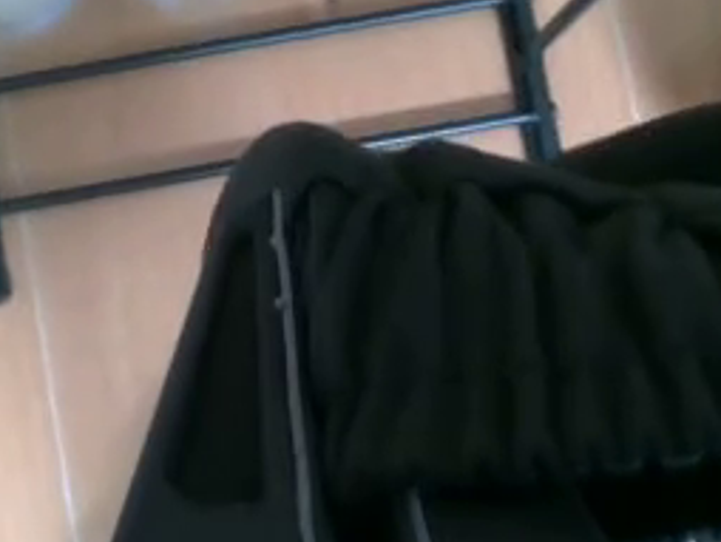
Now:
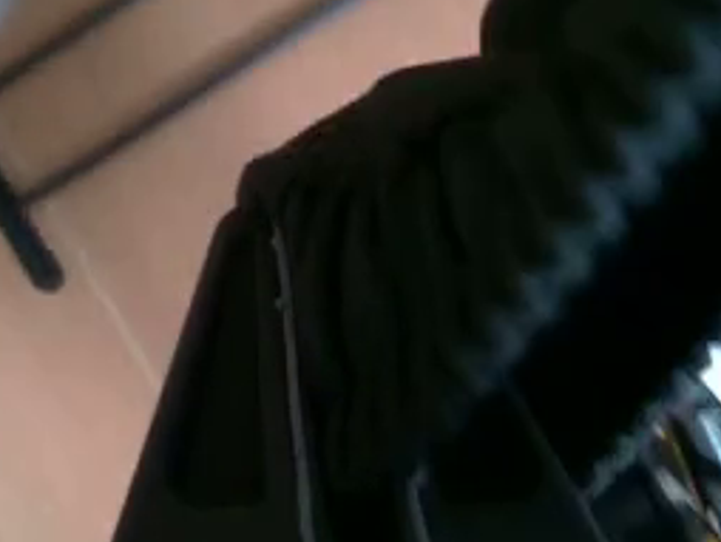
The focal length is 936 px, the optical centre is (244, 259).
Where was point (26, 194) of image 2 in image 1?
[6, 201]
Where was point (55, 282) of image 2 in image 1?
[0, 298]
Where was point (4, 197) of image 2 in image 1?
out of view
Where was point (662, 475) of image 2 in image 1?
out of view
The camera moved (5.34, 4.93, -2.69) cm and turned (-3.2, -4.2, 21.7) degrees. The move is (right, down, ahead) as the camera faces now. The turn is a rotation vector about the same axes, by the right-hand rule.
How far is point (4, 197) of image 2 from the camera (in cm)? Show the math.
Match in image 1: out of view, so can't triangulate
Depth by eye ≈ 128.3 cm
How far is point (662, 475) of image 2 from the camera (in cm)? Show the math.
Match in image 1: out of view, so can't triangulate
Depth by eye ≈ 102.1 cm
